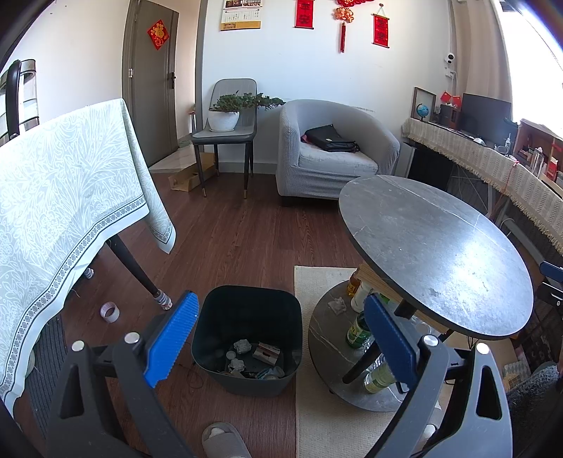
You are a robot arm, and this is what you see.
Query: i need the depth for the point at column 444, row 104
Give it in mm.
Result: Approx. 1221 millimetres
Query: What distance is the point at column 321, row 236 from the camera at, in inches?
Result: Approx. 44.3 inches
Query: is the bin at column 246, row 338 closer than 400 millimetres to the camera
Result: No
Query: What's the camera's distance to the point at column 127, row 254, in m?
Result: Approx. 0.512 metres
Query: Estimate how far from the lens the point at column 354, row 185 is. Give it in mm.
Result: Approx. 420 millimetres
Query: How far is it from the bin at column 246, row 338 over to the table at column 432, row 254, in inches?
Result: Approx. 22.7 inches
